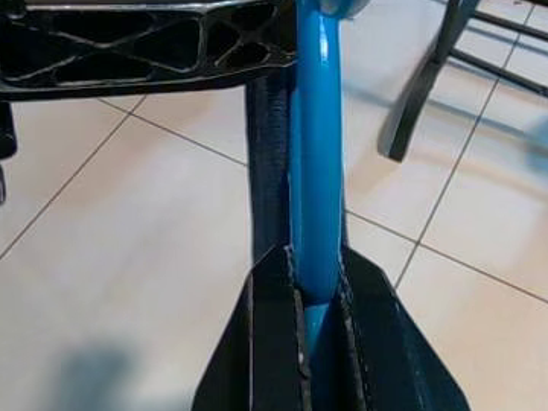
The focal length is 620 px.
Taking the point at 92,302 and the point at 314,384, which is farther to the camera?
the point at 92,302

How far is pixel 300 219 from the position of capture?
0.083 meters

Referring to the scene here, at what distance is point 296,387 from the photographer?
0.070 metres

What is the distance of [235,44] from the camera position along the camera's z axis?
0.115 meters

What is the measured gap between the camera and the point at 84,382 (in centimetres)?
82.8

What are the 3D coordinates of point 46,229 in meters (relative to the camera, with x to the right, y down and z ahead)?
(-0.346, 0.034, 0.926)

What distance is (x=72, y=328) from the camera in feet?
2.821

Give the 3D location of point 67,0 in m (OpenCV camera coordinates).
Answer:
(-0.036, -0.036, 0.104)

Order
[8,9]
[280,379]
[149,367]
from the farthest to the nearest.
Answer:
1. [149,367]
2. [8,9]
3. [280,379]

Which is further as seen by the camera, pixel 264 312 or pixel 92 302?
pixel 92 302

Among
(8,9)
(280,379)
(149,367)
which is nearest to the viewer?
(280,379)

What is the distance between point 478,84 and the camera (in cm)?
102.7

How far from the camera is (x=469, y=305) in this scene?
2.780 ft

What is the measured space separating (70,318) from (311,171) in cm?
84.5

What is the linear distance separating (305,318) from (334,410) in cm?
1.2

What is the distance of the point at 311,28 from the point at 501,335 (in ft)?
2.692

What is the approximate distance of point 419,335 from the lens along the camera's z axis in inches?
3.11

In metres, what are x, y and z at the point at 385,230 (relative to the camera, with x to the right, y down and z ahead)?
(0.163, 0.035, 0.905)

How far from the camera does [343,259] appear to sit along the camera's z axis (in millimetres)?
85

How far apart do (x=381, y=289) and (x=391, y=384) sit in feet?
0.050

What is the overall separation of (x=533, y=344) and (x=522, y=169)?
10.68 inches

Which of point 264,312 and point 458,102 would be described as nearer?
point 264,312

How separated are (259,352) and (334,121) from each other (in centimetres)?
3.5
